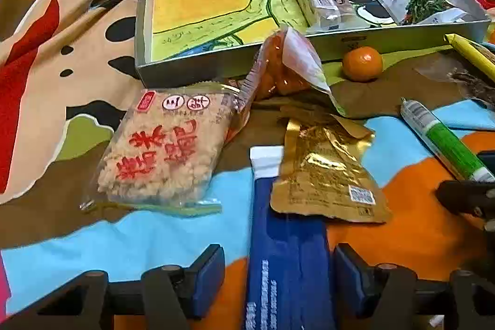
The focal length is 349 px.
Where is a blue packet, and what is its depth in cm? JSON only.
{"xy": [288, 265], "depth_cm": 14.3}
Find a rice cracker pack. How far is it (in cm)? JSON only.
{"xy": [167, 147], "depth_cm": 19.3}
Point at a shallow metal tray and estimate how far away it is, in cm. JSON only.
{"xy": [230, 63], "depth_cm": 25.5}
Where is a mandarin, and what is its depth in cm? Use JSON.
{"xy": [363, 64], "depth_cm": 25.7}
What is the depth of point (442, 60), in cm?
26.9
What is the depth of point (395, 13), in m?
0.321
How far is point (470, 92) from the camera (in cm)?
23.1
